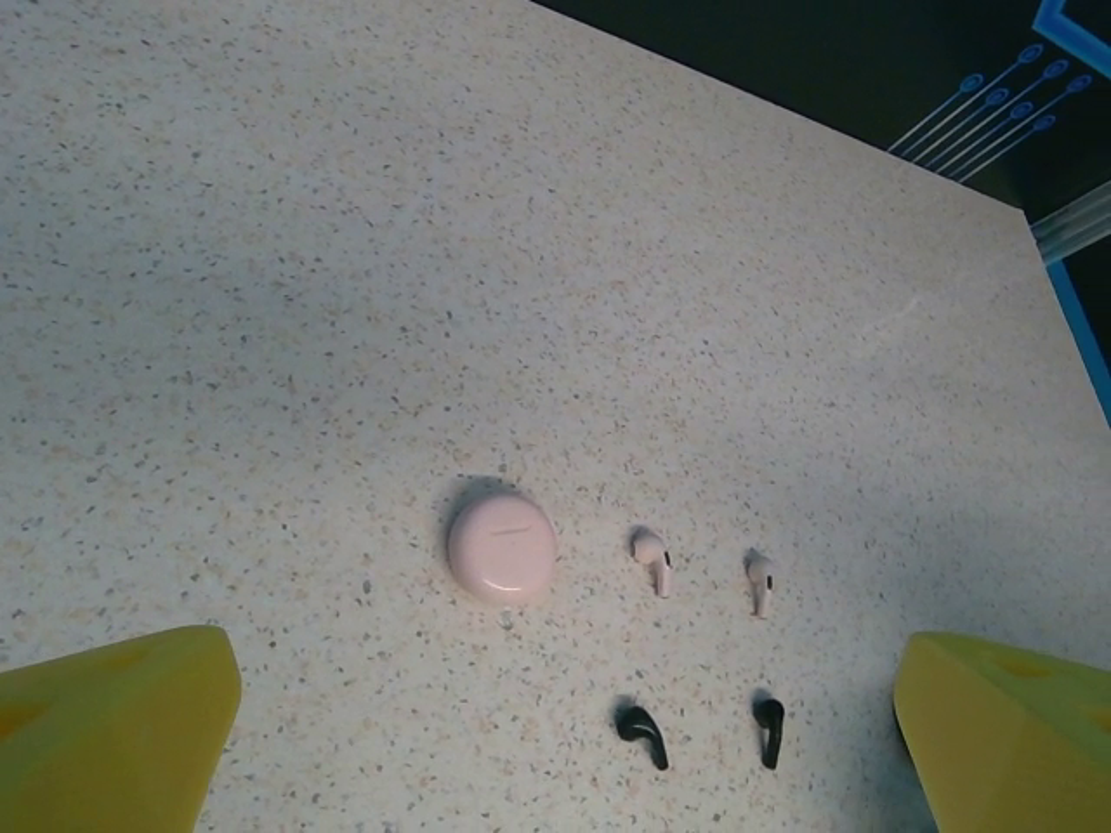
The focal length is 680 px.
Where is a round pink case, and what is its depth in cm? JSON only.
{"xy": [500, 547], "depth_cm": 29.4}
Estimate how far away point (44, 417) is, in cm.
24.9
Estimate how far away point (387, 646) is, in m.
0.28
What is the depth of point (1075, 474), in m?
0.58
